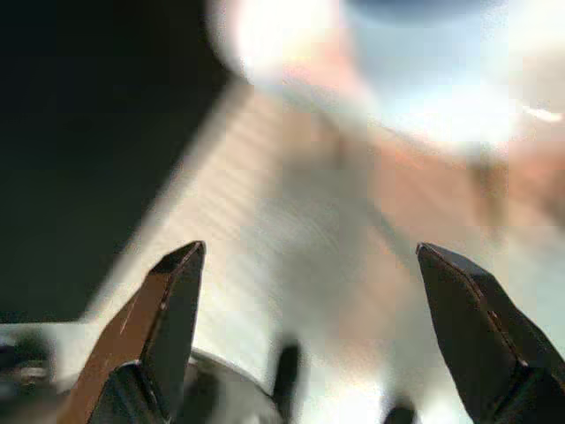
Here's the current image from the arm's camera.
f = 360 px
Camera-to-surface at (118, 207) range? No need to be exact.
Roughly 864 mm.
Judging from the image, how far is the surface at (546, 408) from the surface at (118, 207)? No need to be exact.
Close to 904 mm.
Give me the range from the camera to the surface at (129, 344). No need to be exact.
Looks like 69 mm.
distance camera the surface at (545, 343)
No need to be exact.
The camera is 70 mm from the surface at (545, 343).
